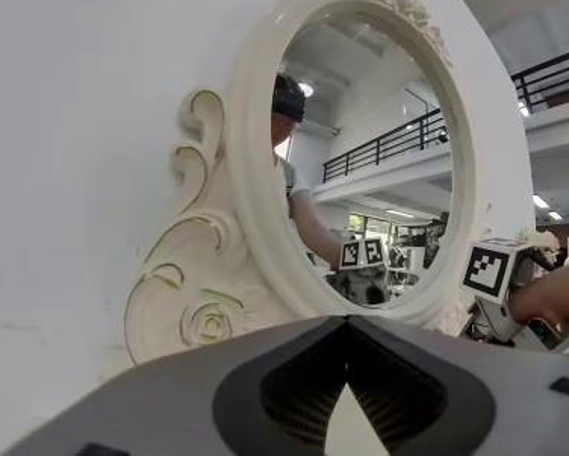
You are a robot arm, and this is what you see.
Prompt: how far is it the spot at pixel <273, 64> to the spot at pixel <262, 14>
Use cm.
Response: roughly 12.8 cm

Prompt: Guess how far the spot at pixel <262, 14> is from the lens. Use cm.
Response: Close to 26.3 cm.

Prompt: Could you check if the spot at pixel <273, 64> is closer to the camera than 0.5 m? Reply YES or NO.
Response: YES

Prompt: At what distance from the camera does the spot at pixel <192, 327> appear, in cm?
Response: 20.7 cm or so.

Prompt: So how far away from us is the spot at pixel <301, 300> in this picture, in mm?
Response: That's 248 mm.

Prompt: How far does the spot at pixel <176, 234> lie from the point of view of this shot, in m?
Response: 0.219 m.

